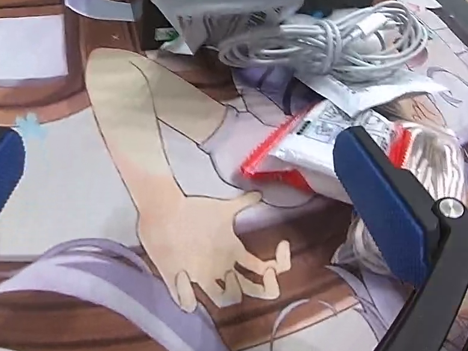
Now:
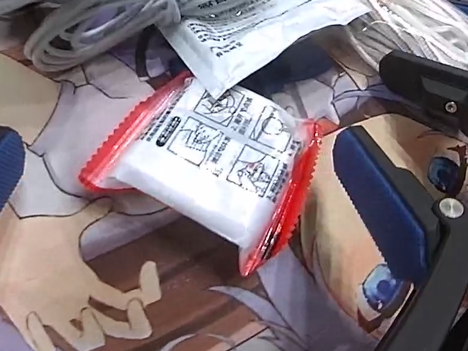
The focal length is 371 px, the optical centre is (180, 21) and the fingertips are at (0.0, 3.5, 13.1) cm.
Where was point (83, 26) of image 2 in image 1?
[266, 46]
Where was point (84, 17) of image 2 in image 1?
[270, 41]
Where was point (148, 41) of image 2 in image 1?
[292, 91]
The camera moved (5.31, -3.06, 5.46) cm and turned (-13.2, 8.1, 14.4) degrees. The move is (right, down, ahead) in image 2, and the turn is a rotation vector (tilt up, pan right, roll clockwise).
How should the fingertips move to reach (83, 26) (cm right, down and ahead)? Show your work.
Match in image 1: (266, 46)
Lens distortion: small
Without the rotation = (266, 46) rotated by (13.2, -8.1, -14.4) degrees = (206, -55)
Shift in x = 206 − 83 = 123 px
Pixels from centre = 206 − 180 = 26 px
Depth = (focal length × move right − pixels from centre × move ahead) ÷ shift = (371 × 5.31 − 26 × 5.46) ÷ 123 = (1970.01 − 141.96) ÷ 123 = 1828.05 ÷ 123 = 14.9 cm
Right of the camera = (x − centre x) × depth ÷ focal length = (83 − 180) × 14.9 ÷ 371 = -3.9 cm
Down from the camera = (y − centre y) × depth ÷ focal length = (26 − 21) × 14.9 ÷ 371 = 0.2 cm
Offset = (right, down, depth) − fingertips = (-3.9, 0.2, 14.9) − (0.0, 3.5, 13.1) = (-3.9, -3.3, 1.8) cm
Is that point where the fingertips would close? no
